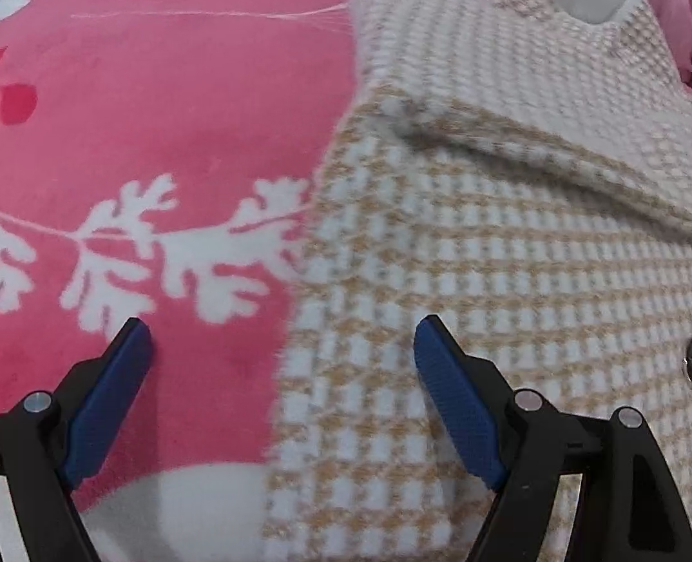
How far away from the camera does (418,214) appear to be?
0.138 meters

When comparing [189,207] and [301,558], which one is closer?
[301,558]

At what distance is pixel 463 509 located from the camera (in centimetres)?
10.0

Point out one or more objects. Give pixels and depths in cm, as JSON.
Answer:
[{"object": "sleeve", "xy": [571, 171], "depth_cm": 15.6}, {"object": "blanket", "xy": [88, 120], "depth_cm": 15.4}, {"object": "coat", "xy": [507, 326], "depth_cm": 12.7}]

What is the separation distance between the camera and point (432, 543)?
0.309 feet

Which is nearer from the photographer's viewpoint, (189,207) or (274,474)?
(274,474)

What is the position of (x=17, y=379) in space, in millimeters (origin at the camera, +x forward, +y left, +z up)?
(98, 109, -40)

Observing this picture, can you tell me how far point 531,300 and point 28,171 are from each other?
0.726 feet

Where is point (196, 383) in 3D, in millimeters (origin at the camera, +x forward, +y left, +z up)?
(113, 45, -33)

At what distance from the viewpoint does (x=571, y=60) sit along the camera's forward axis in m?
0.227

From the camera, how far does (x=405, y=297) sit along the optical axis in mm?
125

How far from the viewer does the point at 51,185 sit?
13.5 cm

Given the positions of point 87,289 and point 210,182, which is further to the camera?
point 210,182

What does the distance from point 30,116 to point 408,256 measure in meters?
0.205

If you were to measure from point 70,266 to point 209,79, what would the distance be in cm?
12.2

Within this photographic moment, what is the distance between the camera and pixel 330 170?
0.466 ft

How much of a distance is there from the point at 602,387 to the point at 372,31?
19.7cm

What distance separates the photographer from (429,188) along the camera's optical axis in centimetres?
14.4
